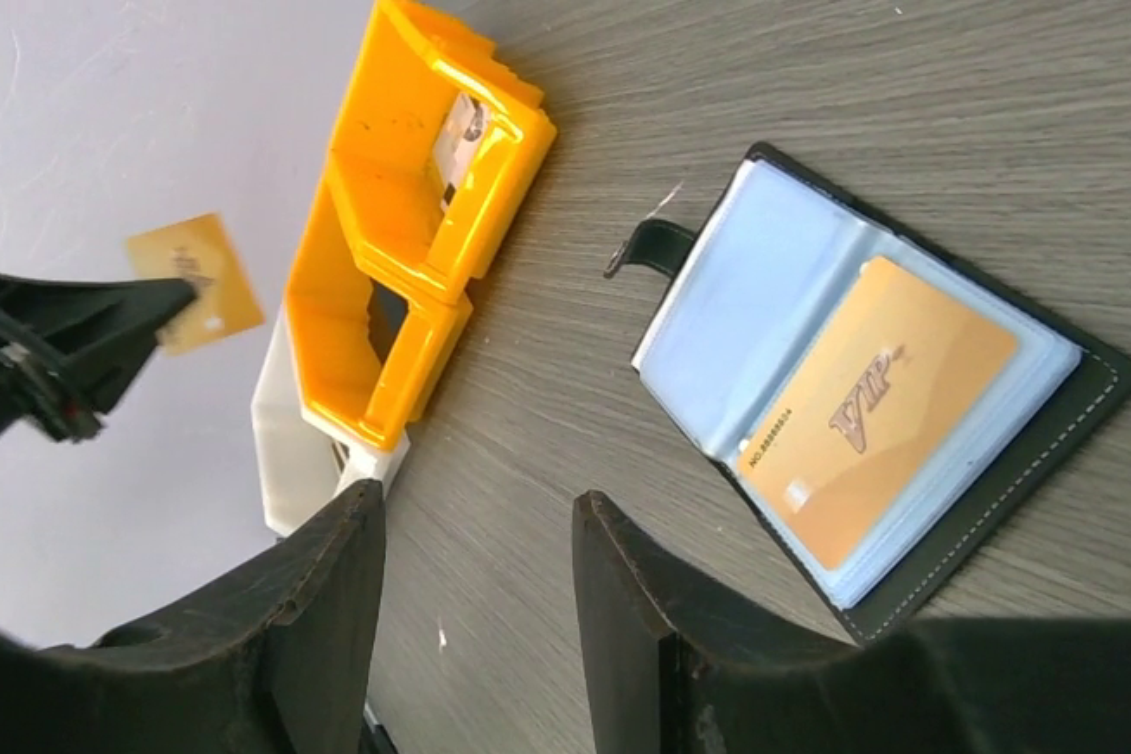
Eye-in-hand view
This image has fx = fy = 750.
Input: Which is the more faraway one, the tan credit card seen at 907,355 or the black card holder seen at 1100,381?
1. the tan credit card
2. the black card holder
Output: 1. the tan credit card
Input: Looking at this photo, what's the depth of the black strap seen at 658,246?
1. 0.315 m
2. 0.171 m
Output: 1. 0.315 m
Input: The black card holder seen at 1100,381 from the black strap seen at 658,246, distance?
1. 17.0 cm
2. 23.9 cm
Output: 1. 17.0 cm
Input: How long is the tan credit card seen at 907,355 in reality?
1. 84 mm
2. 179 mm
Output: 1. 84 mm
